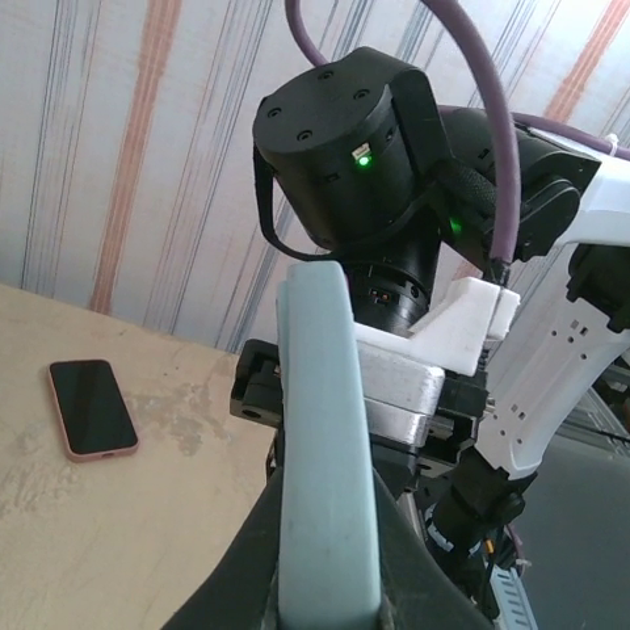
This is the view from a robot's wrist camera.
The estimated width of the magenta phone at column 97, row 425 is 7.1 cm.
